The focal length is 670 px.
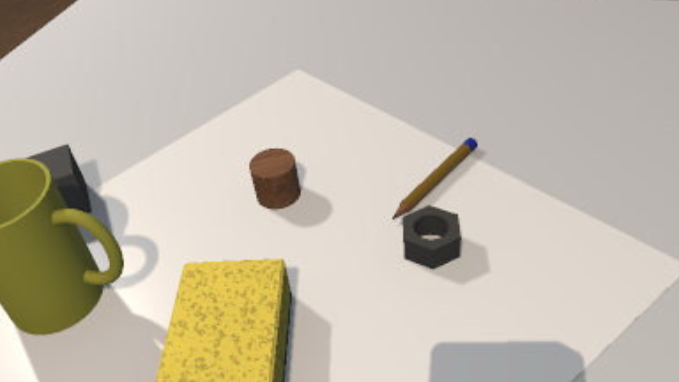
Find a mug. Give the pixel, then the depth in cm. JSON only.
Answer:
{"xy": [30, 246], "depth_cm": 41.5}

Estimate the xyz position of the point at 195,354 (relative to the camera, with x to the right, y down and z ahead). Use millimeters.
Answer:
(-87, 99, 396)

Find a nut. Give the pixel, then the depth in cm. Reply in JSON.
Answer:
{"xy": [432, 227], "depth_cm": 50.0}

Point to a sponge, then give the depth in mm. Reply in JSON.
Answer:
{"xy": [227, 349], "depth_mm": 397}

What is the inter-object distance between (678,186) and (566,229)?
0.09 metres

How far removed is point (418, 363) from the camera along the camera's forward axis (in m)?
0.42

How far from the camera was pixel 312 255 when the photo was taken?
1.643ft

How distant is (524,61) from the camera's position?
662mm

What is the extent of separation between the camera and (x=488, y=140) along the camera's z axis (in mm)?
580

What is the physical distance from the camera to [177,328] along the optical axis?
413mm

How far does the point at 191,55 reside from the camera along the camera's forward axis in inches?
29.32

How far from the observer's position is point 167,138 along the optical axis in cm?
63.2

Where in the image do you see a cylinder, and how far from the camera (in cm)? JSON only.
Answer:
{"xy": [274, 177], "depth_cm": 52.0}

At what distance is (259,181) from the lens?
526 millimetres

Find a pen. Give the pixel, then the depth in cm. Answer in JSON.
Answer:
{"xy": [435, 177], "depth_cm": 53.8}

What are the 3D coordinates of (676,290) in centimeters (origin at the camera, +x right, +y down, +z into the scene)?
(21.0, 6.4, 45.1)
